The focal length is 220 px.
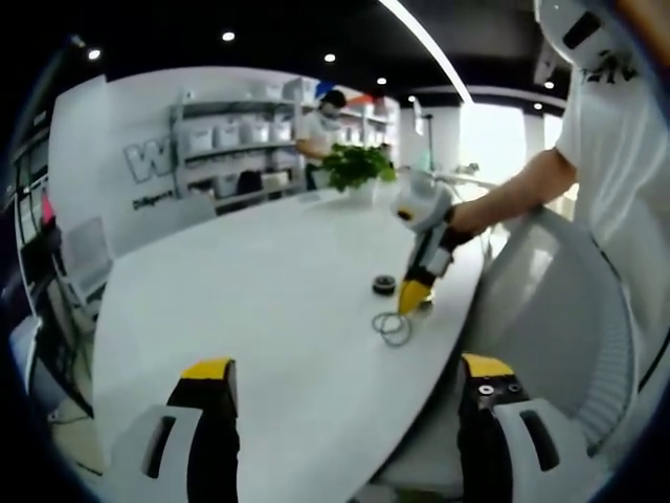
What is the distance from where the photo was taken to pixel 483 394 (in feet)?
0.206

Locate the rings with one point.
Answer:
(394, 328)

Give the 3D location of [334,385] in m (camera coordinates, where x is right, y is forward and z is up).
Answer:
(-0.009, 0.224, -0.146)

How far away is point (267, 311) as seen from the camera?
350 millimetres

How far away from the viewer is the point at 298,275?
0.459 meters

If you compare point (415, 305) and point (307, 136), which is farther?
point (307, 136)

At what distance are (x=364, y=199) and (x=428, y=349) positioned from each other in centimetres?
87.8

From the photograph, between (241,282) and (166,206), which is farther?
(166,206)

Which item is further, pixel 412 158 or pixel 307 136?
pixel 412 158

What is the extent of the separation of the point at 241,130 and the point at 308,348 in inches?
96.52

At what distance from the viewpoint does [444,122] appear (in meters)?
4.350

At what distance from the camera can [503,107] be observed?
3.201 meters

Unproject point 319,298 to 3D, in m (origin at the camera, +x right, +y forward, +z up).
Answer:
(-0.039, 0.383, -0.072)

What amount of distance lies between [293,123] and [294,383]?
10.253 feet

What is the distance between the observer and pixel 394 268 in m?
0.464

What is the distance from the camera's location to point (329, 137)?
168.2cm

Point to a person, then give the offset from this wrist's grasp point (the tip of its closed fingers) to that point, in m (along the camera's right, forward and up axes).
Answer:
(319, 119), offset (-0.189, 1.494, 1.205)

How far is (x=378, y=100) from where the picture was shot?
12.664 feet

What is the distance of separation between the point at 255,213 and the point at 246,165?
79.31 inches
